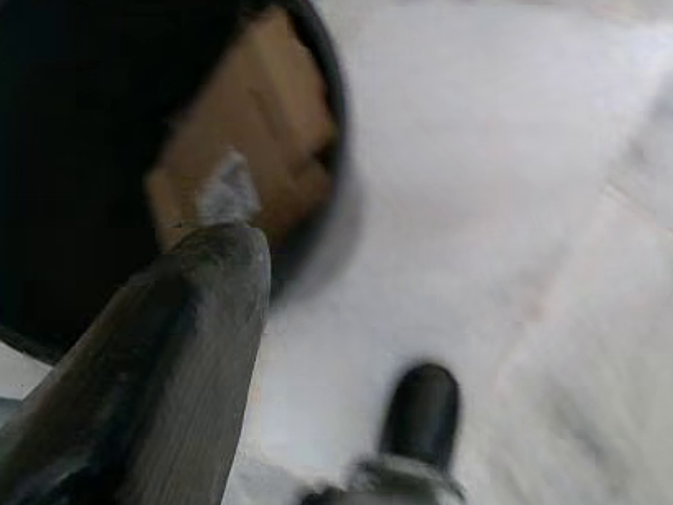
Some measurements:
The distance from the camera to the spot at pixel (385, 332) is 659 millimeters.
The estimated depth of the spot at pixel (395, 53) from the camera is 675 millimeters.
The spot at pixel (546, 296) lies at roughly 636 millimeters from the camera.
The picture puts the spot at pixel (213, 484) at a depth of 83 millimeters.
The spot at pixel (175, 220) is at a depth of 611 millimeters.
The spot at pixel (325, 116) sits 432 millimeters from the camera.
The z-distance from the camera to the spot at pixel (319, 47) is 405 millimeters.
